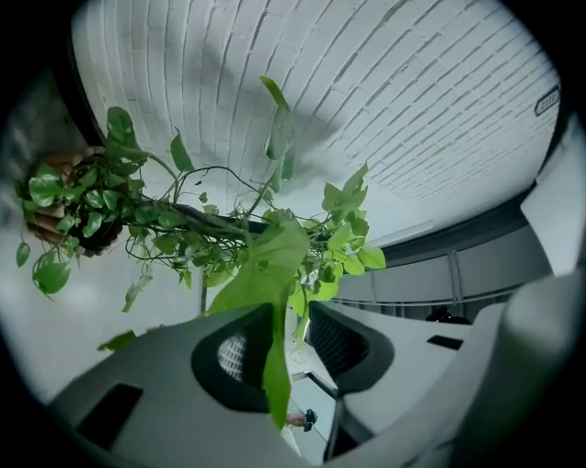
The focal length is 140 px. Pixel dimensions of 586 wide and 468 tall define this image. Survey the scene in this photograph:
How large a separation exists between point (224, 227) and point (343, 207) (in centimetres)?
41.1

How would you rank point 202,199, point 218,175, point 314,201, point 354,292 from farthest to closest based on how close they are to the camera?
point 354,292 → point 314,201 → point 218,175 → point 202,199

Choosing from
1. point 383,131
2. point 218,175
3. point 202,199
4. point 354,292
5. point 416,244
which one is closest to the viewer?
point 383,131

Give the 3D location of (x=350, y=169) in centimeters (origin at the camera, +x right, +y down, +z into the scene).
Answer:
(29.8, -33.1, 64.5)

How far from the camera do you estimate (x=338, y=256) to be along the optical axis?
31.01 inches

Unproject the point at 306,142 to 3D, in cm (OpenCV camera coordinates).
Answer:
(5.7, -38.2, 51.2)

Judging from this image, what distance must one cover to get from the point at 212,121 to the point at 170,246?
48.8cm

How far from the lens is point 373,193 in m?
0.819

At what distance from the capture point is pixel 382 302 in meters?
1.932

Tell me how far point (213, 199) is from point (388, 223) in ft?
5.297

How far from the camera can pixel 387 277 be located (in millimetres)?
1954

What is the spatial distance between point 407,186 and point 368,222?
54.7 cm

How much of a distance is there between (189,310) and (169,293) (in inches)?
29.49

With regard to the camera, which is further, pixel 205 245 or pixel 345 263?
pixel 345 263

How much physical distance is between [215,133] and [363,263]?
900mm

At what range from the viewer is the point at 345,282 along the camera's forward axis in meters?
2.832

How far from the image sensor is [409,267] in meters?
1.655

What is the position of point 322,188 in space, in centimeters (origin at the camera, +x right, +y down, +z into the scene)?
(17.5, -27.4, 79.3)

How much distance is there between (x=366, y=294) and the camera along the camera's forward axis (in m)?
2.258

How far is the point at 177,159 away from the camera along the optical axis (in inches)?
13.86

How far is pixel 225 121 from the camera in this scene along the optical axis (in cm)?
41.0

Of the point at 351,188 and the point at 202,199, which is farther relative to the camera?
the point at 202,199

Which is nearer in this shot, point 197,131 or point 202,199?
point 197,131
